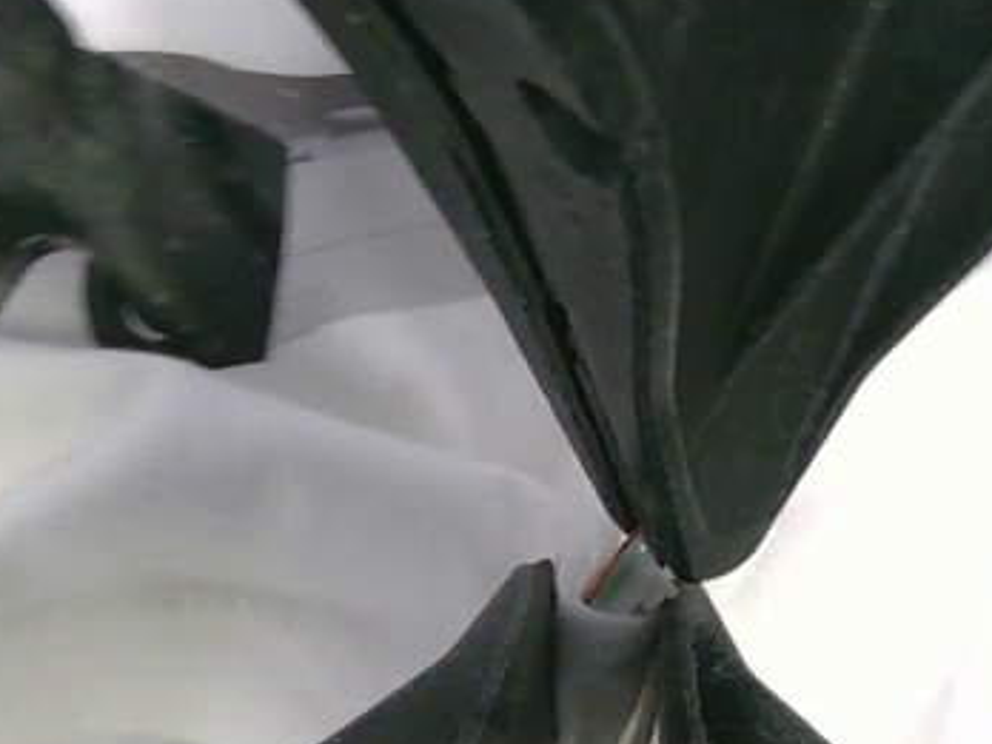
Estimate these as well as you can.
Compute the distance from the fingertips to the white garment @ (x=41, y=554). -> 7.4 cm.
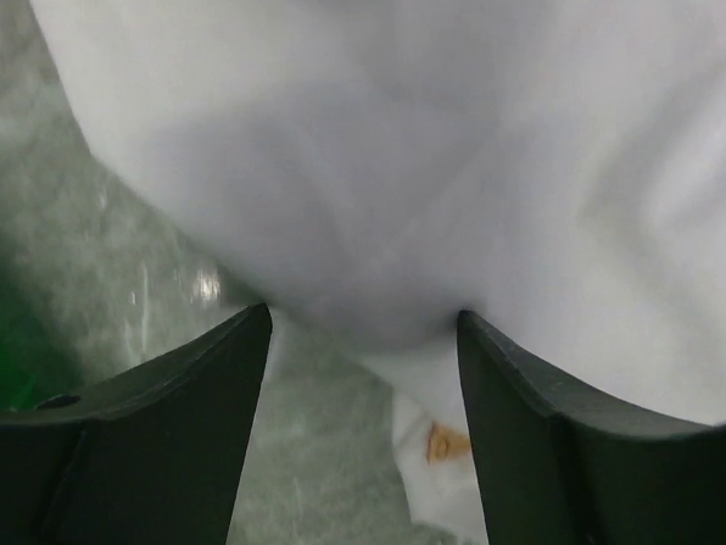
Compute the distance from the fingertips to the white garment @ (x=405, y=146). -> 5.3 cm.
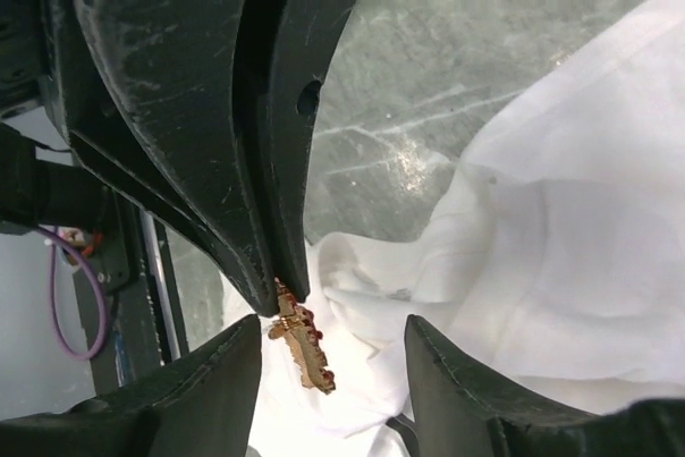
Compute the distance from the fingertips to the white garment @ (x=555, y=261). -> 9.7 cm.
